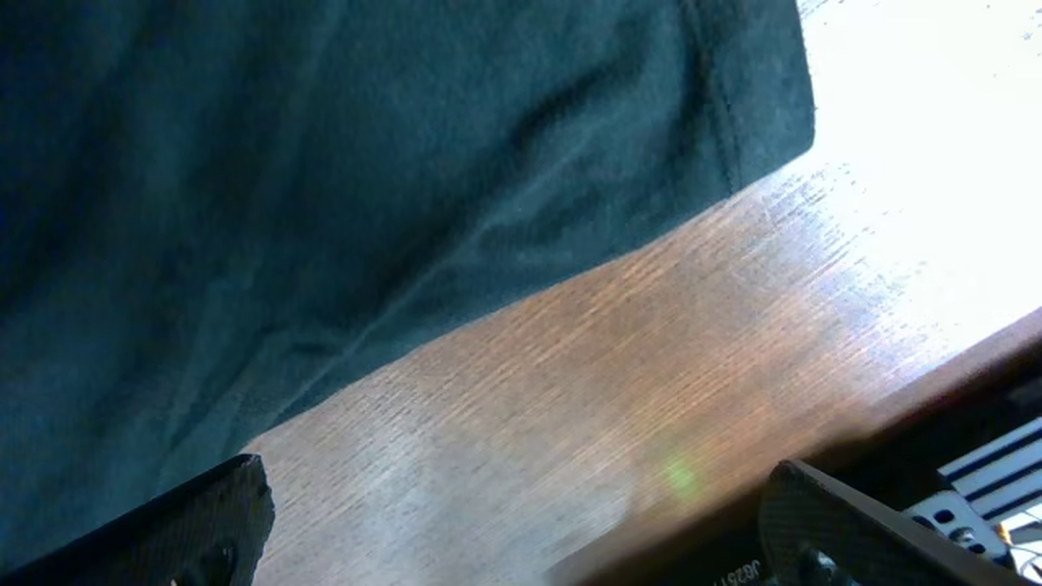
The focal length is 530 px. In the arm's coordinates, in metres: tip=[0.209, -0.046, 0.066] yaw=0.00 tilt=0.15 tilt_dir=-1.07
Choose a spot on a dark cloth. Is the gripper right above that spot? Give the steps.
Dark cloth: pixel (310, 176)
Where the gripper would land: (499, 270)
Offset right in the picture ≈ -0.050 m
Offset up in the picture ≈ 0.031 m
Picture right, in the arm's axes = (cos(yaw), sin(yaw)) = (cos(0.00), sin(0.00)) = (1.000, 0.000)
Picture up, in the arm's axes = (-sin(yaw), cos(yaw)) = (0.000, 1.000)
Move = offset right × picture right + offset up × picture up = -0.050 × (1.000, 0.000) + 0.031 × (0.000, 1.000) = (-0.050, 0.031) m
Goal = tip + move = (0.209, -0.046) + (-0.050, 0.031) = (0.159, -0.015) m
Length of the move = √((-0.050)² + 0.031²) = 0.059 m
Lined up (within 0.02 m)? 0.059 ≥ 0.02, so no
